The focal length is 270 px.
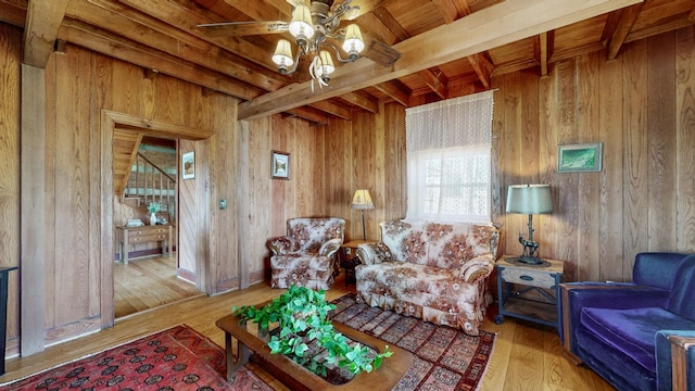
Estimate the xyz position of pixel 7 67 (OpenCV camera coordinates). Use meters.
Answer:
(-2.64, -0.99, 2.08)

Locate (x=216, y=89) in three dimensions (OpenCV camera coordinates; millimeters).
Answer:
(-1500, -1214, 3078)

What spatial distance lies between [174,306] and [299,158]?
103 inches

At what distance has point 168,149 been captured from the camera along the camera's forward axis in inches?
246

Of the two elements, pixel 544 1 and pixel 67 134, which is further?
pixel 67 134

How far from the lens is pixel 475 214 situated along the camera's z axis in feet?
10.1

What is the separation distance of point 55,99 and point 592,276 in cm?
509

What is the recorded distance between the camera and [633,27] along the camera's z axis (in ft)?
7.44

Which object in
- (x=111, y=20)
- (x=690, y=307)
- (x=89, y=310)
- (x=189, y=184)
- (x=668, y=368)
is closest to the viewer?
(x=668, y=368)

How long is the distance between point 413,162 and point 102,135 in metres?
3.34

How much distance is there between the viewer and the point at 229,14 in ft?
6.91

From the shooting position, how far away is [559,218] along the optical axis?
2729mm

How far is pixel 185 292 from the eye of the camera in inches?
134

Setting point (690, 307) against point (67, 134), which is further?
point (67, 134)

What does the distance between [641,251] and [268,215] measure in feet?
13.5

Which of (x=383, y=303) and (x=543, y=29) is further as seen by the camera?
(x=383, y=303)

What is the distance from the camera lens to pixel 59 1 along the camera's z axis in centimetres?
148

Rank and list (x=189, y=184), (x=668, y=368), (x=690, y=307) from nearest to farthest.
(x=668, y=368) → (x=690, y=307) → (x=189, y=184)

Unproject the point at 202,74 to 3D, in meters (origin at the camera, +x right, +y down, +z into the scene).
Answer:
(-1.57, -1.31, 2.91)

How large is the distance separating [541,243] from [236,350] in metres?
3.07

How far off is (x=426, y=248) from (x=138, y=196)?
20.2 feet

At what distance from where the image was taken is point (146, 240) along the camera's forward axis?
17.1ft

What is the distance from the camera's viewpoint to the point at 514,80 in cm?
295
